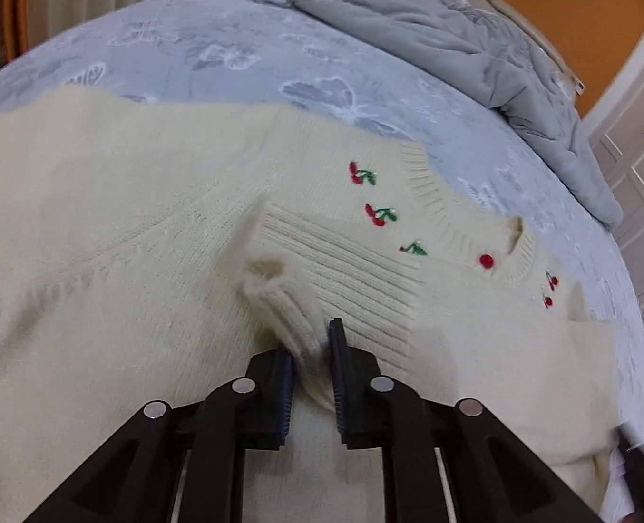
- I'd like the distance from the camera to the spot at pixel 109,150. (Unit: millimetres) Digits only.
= 131
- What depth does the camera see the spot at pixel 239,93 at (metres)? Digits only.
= 0.209
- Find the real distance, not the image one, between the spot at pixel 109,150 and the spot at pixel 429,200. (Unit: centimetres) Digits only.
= 22.5
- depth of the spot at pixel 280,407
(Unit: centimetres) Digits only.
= 7.3
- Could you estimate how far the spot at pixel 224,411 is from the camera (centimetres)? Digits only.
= 6.5
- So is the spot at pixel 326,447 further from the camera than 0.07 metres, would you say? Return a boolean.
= True
